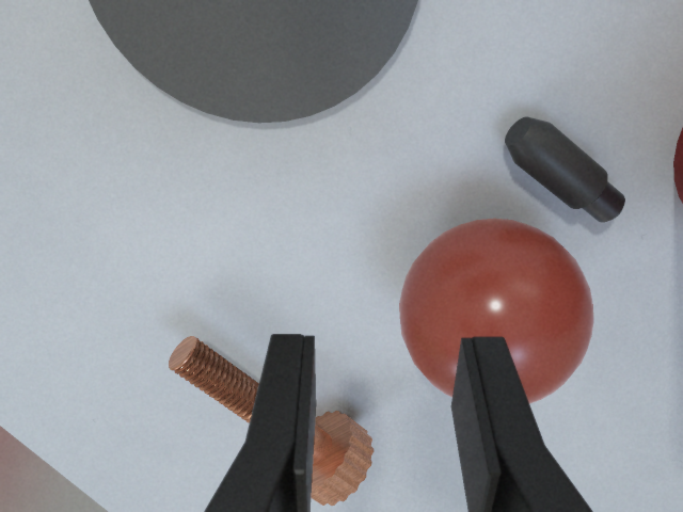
Please say if the bolt is on the left or right of the tool.
left

What's the distance from my viewpoint to the bolt? (Unit: m) Just the number.
0.263

Is the gripper going to be short of the ball even after moving 0.06 meters in the direction it points?
no

Would the hand remain short of the plug following a 0.1 meters forward move along its axis?
no

Before grasping the ball, does the gripper need to go left?
no

Side offset from my fingertips to the plug? (Unit: m)
0.058 right

Are the gripper and pixel <187, 139> aligned to within 0.03 meters?
no

